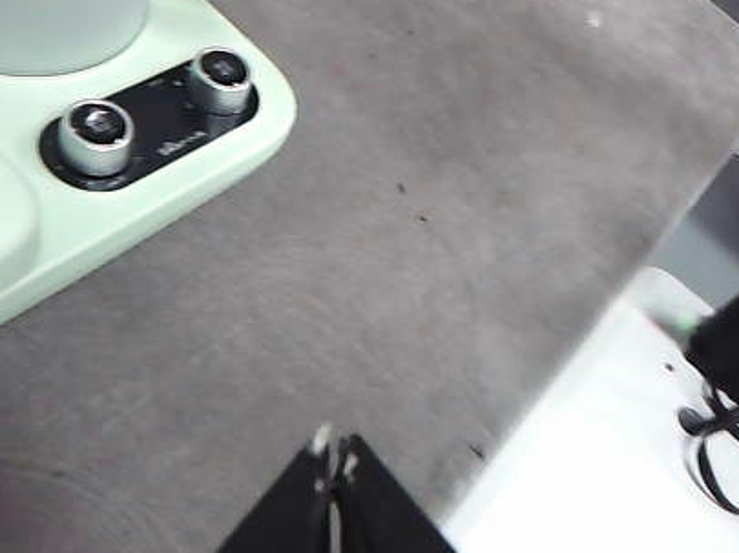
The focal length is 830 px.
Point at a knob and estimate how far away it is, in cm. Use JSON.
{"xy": [218, 77], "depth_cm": 44.7}
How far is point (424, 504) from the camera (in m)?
0.427
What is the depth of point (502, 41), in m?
0.689
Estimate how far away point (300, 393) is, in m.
0.438
